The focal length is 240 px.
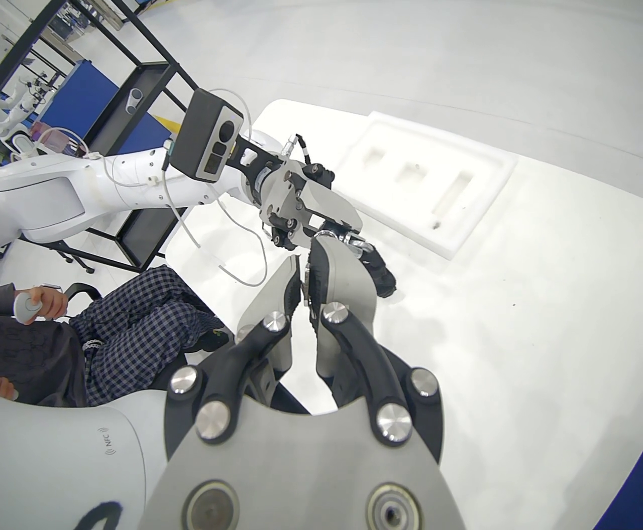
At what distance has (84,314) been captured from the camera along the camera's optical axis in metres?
0.79

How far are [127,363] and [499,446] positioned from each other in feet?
2.94

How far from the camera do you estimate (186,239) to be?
688mm

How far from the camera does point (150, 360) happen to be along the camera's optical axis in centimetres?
70.7

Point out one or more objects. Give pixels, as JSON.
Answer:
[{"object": "cable", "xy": [378, 274]}]

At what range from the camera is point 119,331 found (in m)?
0.79

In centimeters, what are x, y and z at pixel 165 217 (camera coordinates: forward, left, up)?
(111.2, 68.0, 18.1)

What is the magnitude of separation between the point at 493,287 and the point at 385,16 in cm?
206.9

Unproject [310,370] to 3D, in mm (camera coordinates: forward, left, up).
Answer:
(447, 2, -216)

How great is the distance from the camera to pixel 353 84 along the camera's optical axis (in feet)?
4.71

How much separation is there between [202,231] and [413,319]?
579 millimetres

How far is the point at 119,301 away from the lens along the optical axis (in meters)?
0.78

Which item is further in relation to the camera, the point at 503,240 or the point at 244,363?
the point at 503,240

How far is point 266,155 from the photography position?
11.34 inches

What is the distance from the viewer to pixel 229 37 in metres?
2.24

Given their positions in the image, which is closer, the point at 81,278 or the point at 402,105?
the point at 402,105

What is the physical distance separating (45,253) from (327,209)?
3.34 metres
